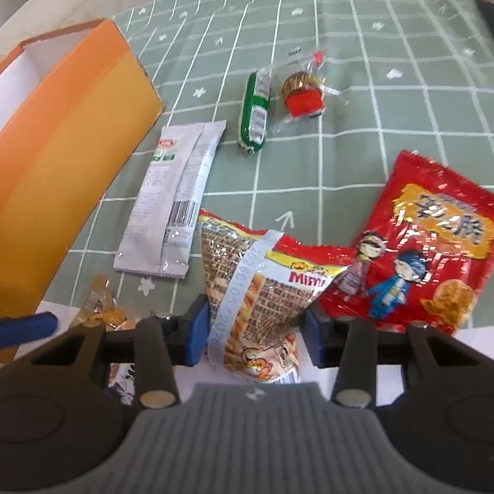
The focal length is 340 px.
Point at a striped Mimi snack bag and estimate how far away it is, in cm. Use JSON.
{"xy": [262, 278], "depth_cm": 12.9}
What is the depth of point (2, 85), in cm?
30.6
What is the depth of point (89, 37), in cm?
21.1
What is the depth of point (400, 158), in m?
0.207
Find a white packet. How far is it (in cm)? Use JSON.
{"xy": [156, 244], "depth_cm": 23.2}
